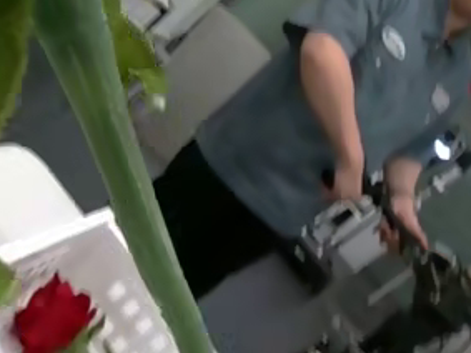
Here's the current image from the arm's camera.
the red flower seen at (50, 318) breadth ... 74 mm
